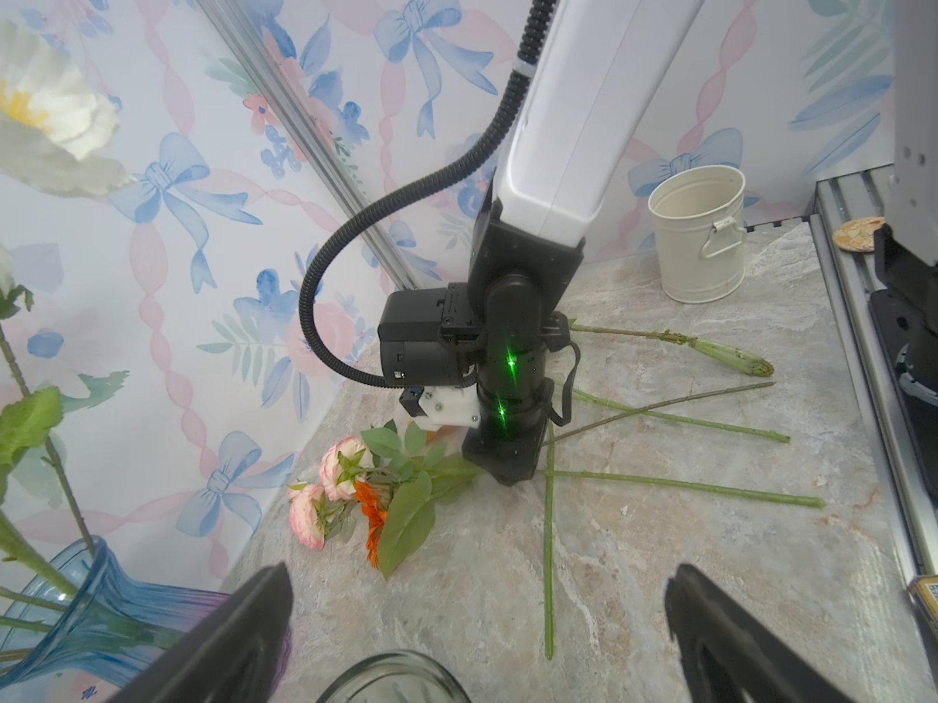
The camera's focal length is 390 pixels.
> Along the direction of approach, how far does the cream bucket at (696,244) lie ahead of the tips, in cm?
37.2cm
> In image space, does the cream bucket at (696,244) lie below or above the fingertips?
above
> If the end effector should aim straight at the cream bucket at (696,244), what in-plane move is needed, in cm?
24.4cm right / 0.1cm up
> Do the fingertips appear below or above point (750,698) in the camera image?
above
